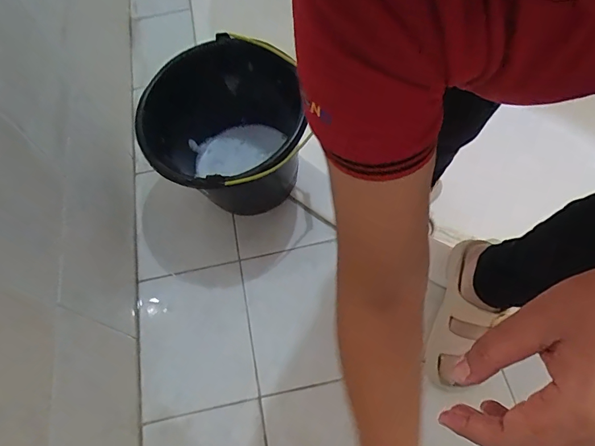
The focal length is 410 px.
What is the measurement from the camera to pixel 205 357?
0.709 metres

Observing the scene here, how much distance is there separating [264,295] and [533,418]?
0.588m

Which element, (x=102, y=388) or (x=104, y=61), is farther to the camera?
(x=104, y=61)

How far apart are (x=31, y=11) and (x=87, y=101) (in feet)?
0.579

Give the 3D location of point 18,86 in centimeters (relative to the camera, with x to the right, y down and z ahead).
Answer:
(-39.0, -19.1, 56.9)

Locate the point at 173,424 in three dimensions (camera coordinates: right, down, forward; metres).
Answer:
(-0.201, 0.326, 0.657)

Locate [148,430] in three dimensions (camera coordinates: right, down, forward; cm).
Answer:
(-24.4, 34.0, 66.7)

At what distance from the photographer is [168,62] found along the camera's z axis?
27.68 inches

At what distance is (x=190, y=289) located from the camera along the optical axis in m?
0.762

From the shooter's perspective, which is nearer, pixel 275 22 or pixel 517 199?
pixel 517 199

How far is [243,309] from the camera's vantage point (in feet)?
2.450

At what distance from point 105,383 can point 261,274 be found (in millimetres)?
311

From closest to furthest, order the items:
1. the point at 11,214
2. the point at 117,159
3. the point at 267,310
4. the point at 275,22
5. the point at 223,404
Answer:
the point at 11,214, the point at 223,404, the point at 267,310, the point at 117,159, the point at 275,22

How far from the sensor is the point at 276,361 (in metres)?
0.709

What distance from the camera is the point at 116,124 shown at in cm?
90.3

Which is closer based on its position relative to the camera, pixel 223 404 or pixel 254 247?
pixel 223 404

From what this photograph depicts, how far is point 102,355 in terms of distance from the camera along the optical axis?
2.024 feet

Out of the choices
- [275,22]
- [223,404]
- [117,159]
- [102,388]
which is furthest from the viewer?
[275,22]

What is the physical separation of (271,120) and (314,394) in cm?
50.6

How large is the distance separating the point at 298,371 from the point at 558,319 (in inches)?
21.43

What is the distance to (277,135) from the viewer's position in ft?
2.859

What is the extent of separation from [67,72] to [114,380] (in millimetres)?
546

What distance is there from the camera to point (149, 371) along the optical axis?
68.8 centimetres
